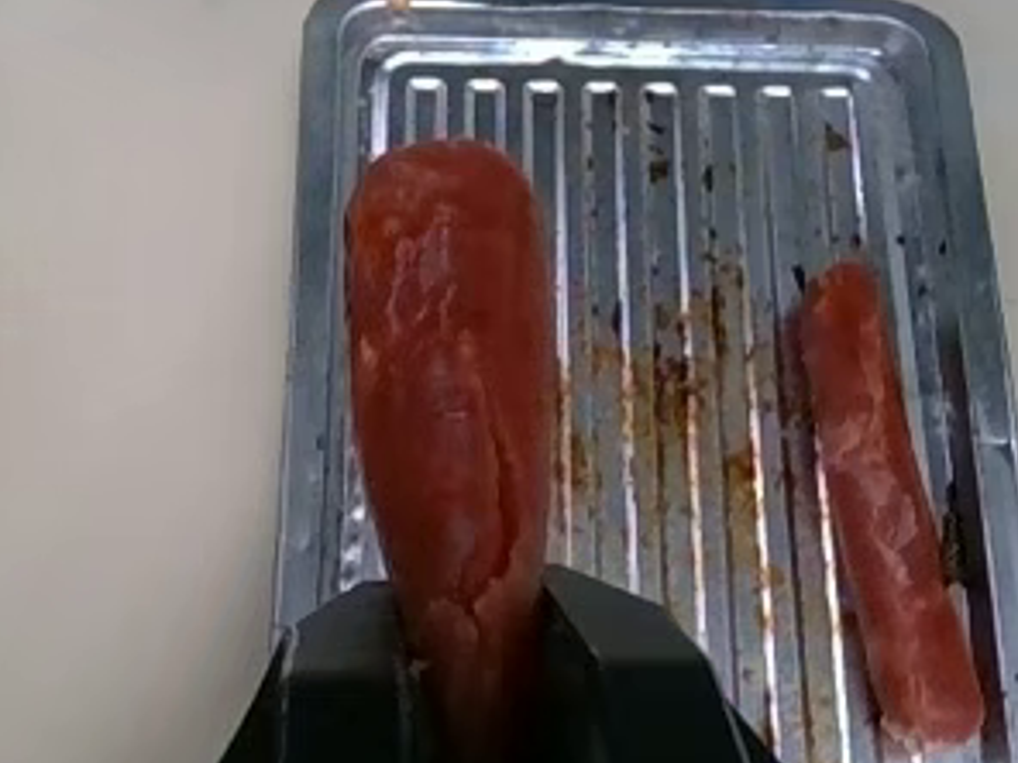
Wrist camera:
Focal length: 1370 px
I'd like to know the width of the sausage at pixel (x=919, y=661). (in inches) Around 0.7 inches, I'd say.
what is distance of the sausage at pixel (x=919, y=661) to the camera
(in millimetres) I'd estimate 249 millimetres.
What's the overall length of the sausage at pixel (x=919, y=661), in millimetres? Somewhere around 93 millimetres.
